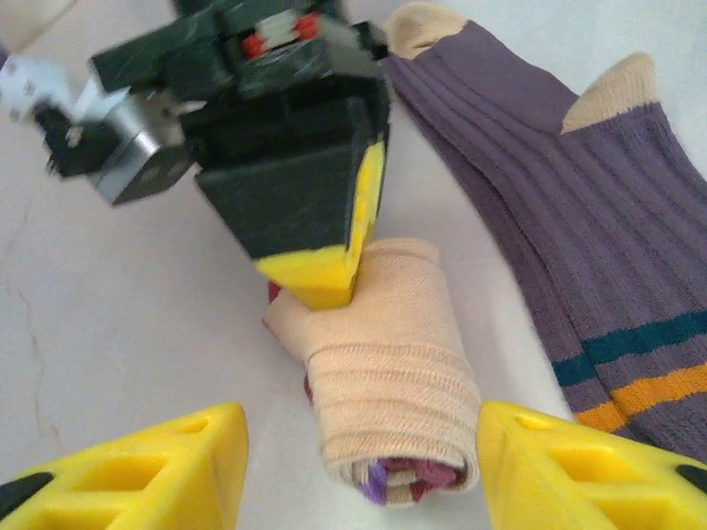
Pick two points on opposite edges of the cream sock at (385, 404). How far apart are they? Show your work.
Real span: about 7.3 cm
Edges: (354, 295), (414, 502)
Span in pixels = sqrt((414 - 354)^2 + (502 - 295)^2) = 216 px
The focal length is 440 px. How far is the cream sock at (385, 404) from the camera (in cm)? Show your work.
Distance from the camera = focal length * real span / span in pixels = 440 * 7.3 / 216 = 14.9 cm
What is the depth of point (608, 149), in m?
0.20
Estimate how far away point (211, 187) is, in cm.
14.2
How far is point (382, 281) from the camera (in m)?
0.16
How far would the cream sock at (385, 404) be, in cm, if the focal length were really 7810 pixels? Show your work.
Distance from the camera = focal length * real span / span in pixels = 7810 * 7.3 / 216 = 263.9 cm
